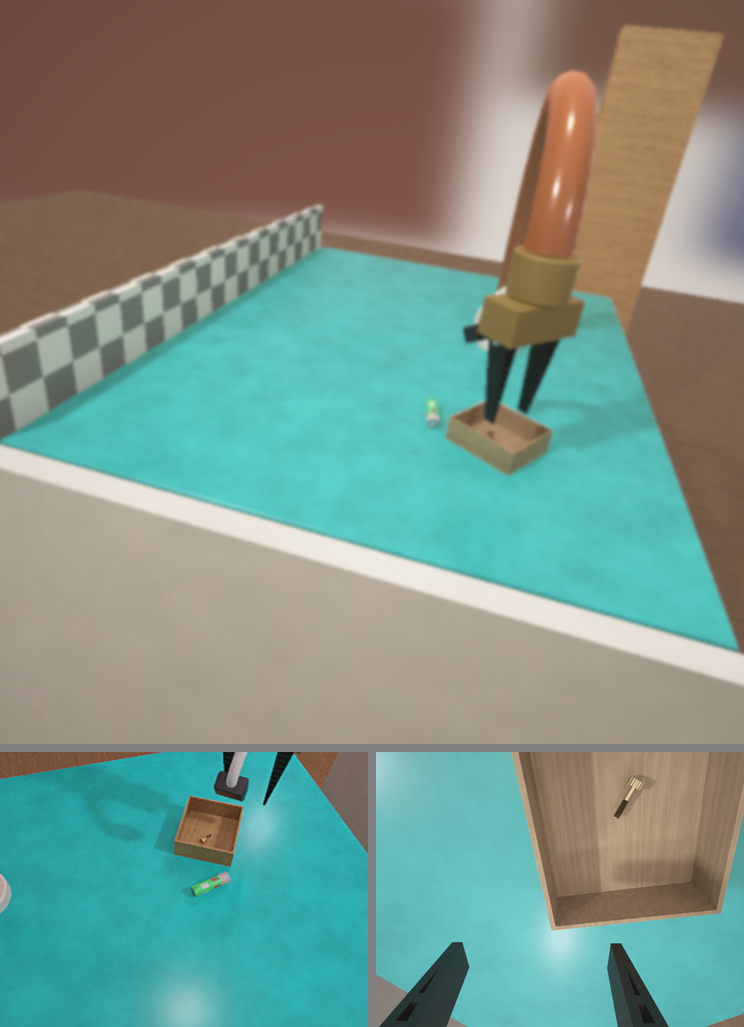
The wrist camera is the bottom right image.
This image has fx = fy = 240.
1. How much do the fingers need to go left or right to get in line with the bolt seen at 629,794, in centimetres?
4.7 cm right
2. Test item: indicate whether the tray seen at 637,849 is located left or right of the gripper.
right
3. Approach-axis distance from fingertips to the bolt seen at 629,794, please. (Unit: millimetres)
71 mm
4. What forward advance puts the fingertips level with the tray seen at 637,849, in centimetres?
7.7 cm
